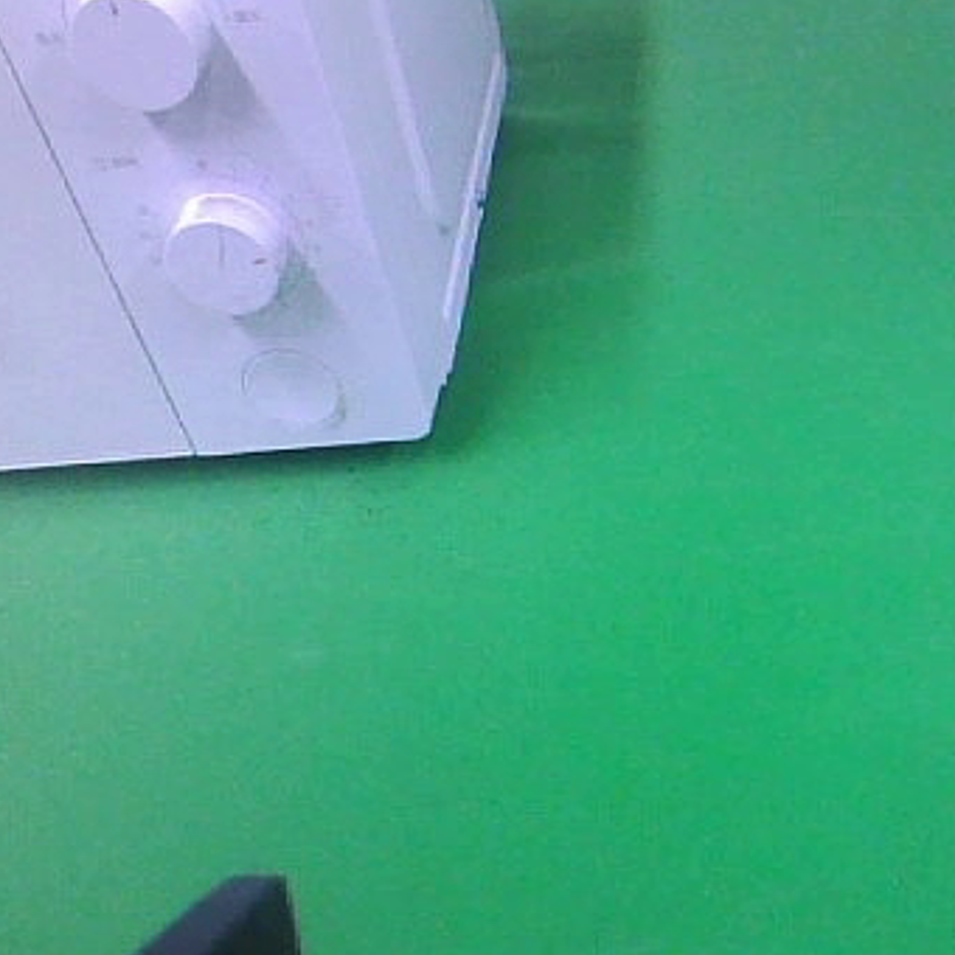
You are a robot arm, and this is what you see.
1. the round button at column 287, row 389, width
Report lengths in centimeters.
3.5
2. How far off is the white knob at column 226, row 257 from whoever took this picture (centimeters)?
45.3
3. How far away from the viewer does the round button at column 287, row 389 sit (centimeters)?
51.4
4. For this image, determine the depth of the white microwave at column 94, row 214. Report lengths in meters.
0.461
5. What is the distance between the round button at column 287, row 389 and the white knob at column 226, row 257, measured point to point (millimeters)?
69
